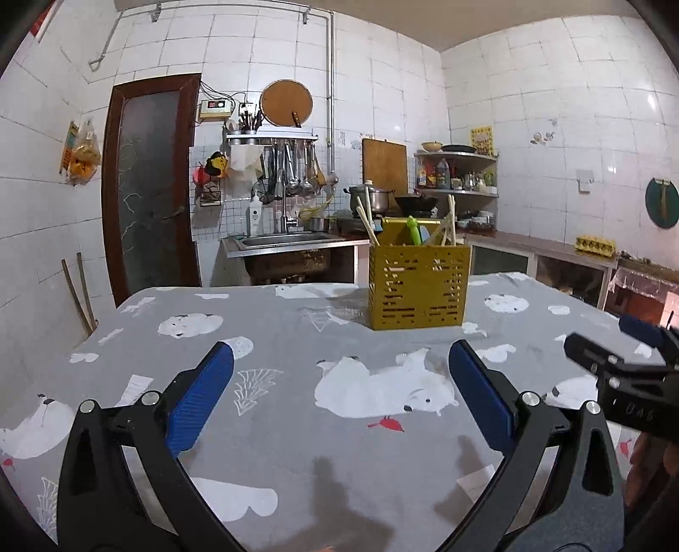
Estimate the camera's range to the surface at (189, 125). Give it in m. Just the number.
1.248
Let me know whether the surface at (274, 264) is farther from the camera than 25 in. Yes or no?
Yes
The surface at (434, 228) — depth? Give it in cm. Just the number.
43.2
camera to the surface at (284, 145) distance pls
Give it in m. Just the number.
1.493
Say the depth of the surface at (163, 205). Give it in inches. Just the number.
51.8
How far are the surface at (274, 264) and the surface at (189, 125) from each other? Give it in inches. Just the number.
42.0
